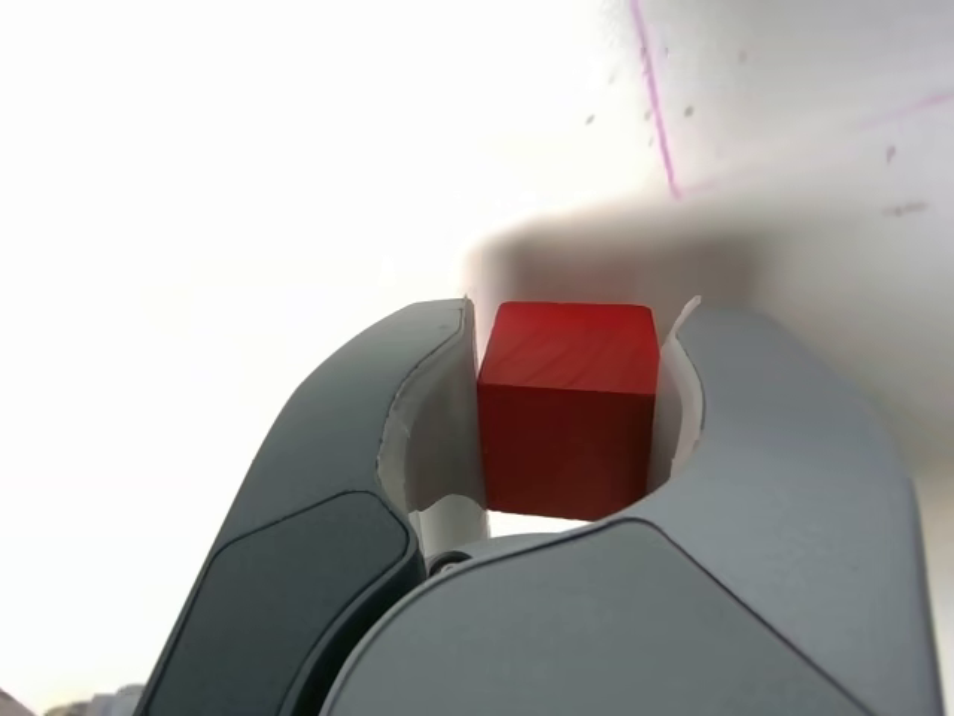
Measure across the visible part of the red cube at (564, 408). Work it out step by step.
Physical size ≈ 5.1 cm
Edge pixels: (555, 516), (574, 304)
Apparent size = √((574 - 555)² + (516 - 304)²) = 213 px
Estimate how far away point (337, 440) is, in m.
0.083
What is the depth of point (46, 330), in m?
0.223
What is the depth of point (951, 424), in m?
0.164
